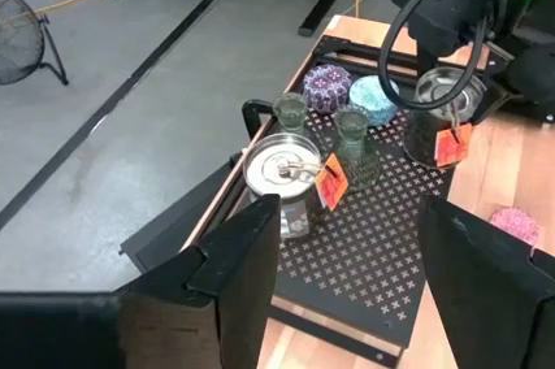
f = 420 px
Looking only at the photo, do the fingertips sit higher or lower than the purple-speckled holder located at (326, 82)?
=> Lower.
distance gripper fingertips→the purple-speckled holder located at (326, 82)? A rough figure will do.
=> Approximately 17 inches.
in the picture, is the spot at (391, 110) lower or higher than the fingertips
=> Higher.
